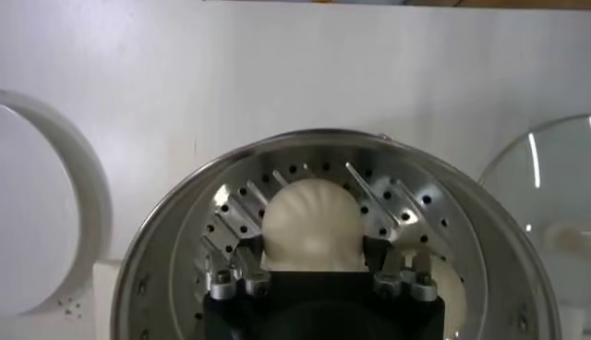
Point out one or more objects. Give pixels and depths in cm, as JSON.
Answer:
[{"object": "baozi", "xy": [313, 226], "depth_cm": 22.8}, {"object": "perforated tray", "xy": [411, 198], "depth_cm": 25.3}]

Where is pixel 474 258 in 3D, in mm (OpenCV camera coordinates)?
(147, 73, 252)

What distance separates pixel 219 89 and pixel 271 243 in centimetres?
24.8

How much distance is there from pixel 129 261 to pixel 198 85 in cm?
26.3

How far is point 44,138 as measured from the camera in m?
0.39

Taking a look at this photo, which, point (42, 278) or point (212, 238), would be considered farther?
point (42, 278)

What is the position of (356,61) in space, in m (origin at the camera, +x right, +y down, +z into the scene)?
(0.073, -0.139, 0.381)

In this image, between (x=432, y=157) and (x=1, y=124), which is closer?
(x=432, y=157)

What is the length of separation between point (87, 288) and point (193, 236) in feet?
1.02

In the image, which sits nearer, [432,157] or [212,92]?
[432,157]

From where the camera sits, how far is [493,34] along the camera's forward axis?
1.206 feet

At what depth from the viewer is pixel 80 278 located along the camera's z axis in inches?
17.68

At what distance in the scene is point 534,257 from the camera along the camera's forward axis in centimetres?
18.1

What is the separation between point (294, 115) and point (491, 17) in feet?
0.88

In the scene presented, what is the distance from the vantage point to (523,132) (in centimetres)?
38.0

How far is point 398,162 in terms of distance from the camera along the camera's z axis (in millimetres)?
245

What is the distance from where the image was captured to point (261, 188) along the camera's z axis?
0.854ft

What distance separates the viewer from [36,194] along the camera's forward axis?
1.389 feet
